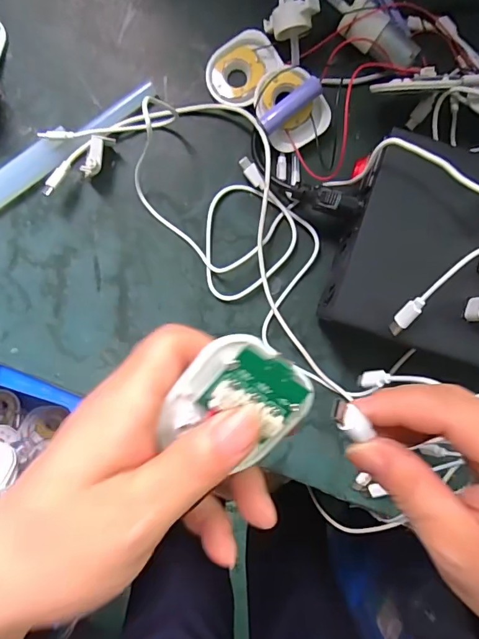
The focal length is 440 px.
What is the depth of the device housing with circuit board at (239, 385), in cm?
16.6
